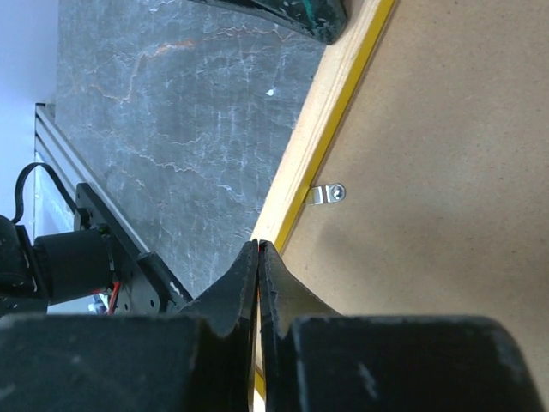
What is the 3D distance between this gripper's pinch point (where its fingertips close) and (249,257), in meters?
0.029

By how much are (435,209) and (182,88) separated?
0.190 m

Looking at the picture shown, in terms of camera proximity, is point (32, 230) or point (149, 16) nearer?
point (149, 16)

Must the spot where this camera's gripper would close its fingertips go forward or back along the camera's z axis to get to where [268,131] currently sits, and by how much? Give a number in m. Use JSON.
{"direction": "forward", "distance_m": 0.049}

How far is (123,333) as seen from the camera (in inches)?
1.27

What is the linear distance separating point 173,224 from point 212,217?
0.052 metres

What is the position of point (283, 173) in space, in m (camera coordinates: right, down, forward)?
(0.004, -0.014, 0.167)

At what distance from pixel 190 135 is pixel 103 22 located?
17.3cm

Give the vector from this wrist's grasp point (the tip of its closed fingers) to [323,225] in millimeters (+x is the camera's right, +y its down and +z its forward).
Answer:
(28, -9, 17)

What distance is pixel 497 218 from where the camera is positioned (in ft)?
0.386

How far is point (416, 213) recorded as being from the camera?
136 mm

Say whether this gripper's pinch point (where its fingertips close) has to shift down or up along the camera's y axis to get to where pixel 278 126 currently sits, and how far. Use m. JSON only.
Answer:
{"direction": "up", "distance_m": 0.058}

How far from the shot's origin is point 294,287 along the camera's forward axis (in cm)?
9.5

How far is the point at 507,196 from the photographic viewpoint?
0.115 m

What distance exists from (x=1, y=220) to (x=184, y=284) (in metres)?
0.160

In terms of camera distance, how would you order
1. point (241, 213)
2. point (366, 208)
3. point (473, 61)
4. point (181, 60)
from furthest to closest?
1. point (181, 60)
2. point (241, 213)
3. point (366, 208)
4. point (473, 61)

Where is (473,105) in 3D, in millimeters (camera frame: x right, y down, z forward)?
(63, -32, 119)

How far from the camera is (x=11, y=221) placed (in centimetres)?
30.0

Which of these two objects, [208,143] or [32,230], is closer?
[208,143]

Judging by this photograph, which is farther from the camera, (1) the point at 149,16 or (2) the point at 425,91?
(1) the point at 149,16

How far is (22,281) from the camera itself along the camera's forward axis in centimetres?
26.7

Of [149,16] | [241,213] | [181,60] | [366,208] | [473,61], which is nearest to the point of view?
[473,61]

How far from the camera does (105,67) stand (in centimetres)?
34.1

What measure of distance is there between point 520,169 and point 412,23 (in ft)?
0.199

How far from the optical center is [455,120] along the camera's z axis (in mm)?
123

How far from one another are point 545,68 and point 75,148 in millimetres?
444

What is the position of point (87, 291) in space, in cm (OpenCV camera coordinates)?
(-16.7, 7.6, 32.3)
